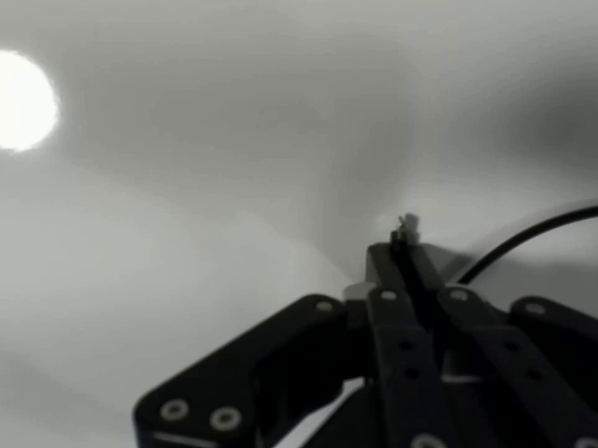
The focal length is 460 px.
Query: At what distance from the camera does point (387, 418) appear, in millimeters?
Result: 74
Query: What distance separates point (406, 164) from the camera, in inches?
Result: 6.5
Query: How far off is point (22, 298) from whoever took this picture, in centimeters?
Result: 18.2
